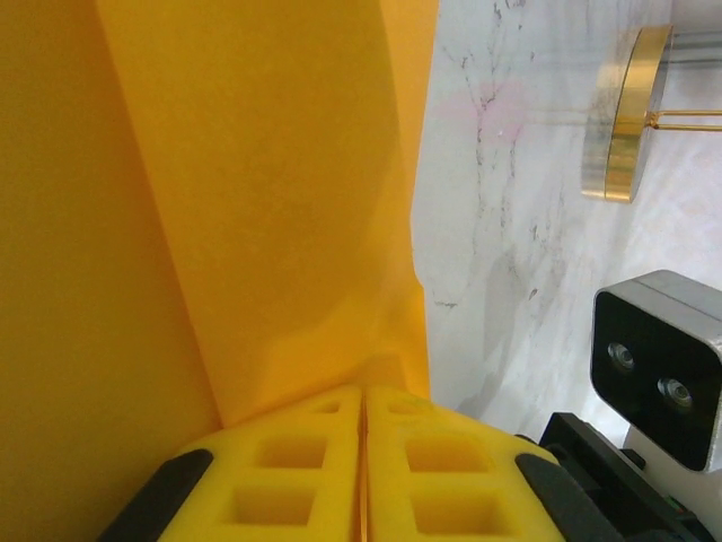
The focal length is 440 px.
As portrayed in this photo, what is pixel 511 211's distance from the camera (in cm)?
17.6

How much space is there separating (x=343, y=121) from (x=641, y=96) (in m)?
0.363

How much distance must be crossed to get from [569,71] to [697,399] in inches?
6.10

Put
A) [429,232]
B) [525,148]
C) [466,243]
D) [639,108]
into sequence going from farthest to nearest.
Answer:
[639,108] → [525,148] → [466,243] → [429,232]

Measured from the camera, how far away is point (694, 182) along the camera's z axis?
0.602 meters

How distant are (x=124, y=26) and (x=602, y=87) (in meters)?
0.311

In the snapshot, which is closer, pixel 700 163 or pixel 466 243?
pixel 466 243

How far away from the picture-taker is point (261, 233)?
0.069 m

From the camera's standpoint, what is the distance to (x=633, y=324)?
0.123m

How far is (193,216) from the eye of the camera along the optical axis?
60 millimetres

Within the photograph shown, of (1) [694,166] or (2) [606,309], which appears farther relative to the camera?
(1) [694,166]

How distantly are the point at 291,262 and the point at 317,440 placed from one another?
0.096ft

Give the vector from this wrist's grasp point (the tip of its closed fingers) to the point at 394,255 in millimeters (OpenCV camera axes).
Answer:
(7, -33, 4)

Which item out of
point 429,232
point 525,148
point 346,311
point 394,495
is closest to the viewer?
point 394,495

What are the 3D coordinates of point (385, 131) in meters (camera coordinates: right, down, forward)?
(0.005, -0.027, 0.087)

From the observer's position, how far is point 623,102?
1.143 ft

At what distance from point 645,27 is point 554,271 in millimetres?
248

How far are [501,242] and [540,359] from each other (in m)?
0.174

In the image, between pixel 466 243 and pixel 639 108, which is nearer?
pixel 466 243

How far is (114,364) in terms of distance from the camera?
0.179 ft

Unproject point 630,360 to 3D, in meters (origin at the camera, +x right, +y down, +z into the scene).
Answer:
(0.080, 0.027, 0.129)

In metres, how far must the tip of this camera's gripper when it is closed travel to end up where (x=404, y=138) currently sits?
0.059

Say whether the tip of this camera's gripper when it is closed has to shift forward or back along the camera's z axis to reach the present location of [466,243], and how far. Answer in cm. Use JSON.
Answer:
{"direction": "forward", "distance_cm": 4.8}

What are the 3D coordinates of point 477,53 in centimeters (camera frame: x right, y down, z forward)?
(3.2, -5.9, 12.0)

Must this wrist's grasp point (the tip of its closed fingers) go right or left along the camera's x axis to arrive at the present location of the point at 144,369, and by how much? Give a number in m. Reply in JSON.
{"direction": "left", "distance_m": 0.029}

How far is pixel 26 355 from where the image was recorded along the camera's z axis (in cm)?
4.6

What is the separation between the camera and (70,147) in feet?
0.149
